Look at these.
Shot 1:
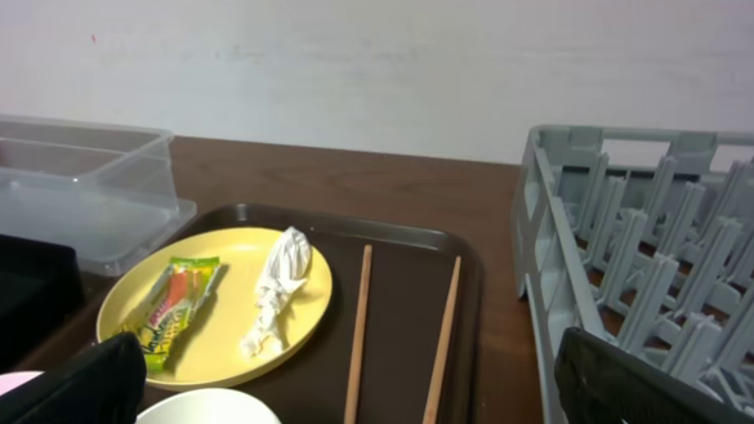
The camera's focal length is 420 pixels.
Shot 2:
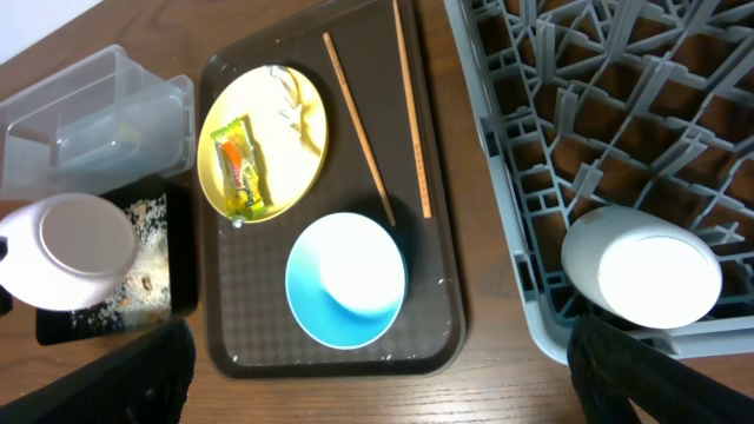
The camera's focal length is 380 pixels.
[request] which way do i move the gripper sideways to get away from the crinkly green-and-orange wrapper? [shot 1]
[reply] right
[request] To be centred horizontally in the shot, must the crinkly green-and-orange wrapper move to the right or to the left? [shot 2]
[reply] right
